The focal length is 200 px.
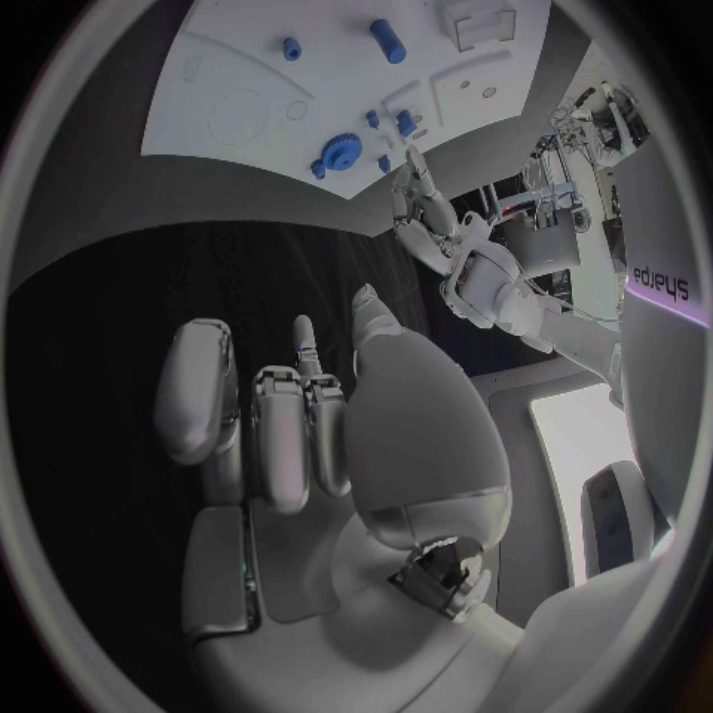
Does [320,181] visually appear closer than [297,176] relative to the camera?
No

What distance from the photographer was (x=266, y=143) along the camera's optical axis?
17.1 cm

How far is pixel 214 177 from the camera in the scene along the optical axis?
0.586 feet

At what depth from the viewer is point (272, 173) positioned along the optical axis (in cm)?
23.0

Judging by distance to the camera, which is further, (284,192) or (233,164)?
(284,192)

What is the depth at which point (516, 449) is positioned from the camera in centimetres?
147.8

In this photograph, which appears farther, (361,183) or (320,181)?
(361,183)

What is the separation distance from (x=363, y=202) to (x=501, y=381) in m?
2.713

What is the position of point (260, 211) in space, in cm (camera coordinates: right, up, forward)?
(-16.9, 21.3, 30.8)

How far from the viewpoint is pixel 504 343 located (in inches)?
90.23

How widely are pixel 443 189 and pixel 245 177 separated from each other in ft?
1.813

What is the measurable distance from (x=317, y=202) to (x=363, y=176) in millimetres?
107

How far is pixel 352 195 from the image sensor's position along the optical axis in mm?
388

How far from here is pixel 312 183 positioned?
290 mm

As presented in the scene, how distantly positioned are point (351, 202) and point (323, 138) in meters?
0.241

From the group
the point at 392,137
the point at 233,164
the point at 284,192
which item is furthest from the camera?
the point at 284,192

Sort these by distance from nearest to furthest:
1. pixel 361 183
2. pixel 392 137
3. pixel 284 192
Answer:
pixel 392 137 < pixel 284 192 < pixel 361 183

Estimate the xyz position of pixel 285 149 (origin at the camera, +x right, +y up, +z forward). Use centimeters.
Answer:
(-8.5, 21.2, 19.4)

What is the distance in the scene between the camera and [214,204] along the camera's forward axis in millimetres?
222

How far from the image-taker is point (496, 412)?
73.24 inches

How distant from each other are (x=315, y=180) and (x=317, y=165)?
0.050m

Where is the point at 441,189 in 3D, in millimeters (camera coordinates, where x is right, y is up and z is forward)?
(272, 405, 490)

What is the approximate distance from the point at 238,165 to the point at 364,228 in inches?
20.61
